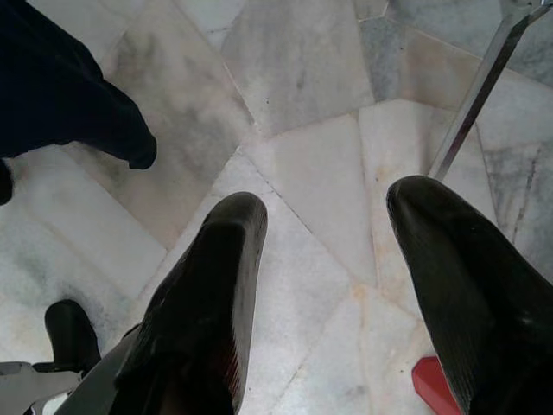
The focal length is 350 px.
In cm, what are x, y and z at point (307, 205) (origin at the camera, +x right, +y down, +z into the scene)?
(5.5, 1.0, 64.6)

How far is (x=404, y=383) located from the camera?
0.638 m

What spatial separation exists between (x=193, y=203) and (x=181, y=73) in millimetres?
242

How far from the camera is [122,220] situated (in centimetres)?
62.5

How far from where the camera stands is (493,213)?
66.6cm

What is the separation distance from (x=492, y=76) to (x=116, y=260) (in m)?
0.647

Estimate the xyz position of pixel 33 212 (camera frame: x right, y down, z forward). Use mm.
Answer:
(-432, 22, 615)

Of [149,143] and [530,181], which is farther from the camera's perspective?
[530,181]

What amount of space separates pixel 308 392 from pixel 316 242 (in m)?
0.270

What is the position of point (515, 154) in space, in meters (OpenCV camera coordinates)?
(0.461, -0.088, 0.676)

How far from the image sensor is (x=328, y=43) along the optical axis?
66.8 cm

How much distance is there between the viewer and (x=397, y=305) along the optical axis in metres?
0.644

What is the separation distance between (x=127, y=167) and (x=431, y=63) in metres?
0.608

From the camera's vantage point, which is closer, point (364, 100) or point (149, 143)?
point (149, 143)

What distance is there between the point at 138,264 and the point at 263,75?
0.415m

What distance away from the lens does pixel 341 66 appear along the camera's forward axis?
0.667 m

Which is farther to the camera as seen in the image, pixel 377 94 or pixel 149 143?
pixel 377 94

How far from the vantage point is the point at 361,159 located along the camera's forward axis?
657 millimetres

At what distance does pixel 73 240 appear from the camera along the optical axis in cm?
61.7

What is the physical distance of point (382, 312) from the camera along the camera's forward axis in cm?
64.1

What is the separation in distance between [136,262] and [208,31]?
17.58 inches
